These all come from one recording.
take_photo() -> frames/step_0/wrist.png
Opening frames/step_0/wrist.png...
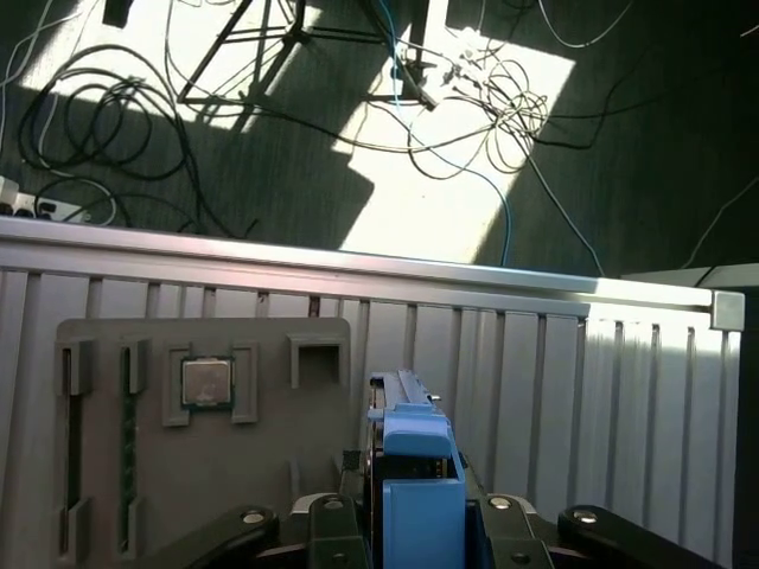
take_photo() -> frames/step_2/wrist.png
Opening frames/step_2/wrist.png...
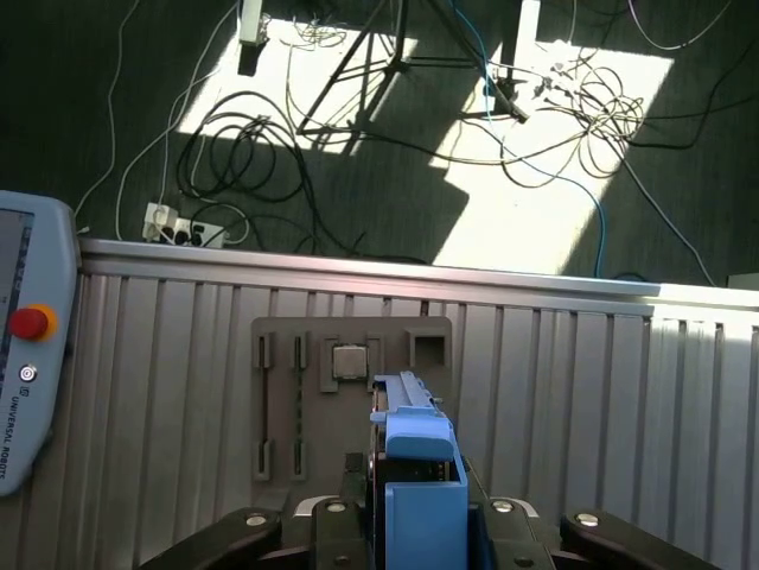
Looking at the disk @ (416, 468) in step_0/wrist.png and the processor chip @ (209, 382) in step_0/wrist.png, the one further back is the processor chip.
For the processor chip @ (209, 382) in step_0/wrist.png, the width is 3.3 centimetres.
